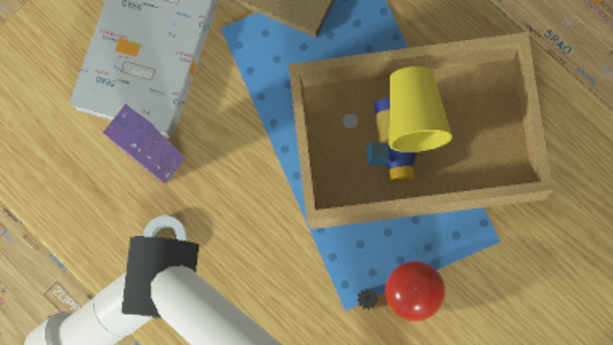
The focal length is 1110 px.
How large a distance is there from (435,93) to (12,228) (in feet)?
4.049

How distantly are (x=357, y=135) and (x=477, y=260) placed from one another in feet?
0.733

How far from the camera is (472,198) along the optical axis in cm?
134.0

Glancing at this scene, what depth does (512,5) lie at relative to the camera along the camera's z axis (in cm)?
229.2

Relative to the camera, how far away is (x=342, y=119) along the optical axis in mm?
1445

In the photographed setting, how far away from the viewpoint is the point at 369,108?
1.444 m

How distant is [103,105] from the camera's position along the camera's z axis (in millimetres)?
1445

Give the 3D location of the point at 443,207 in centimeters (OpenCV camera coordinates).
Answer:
(17.1, 4.4, 137.5)

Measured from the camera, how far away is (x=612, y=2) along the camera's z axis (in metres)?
2.276

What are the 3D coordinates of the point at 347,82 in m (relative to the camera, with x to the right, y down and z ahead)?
(0.054, -0.118, 1.453)

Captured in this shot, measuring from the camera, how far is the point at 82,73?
145.6 cm

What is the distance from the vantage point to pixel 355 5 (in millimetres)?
1474

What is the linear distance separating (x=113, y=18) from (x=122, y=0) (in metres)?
0.027
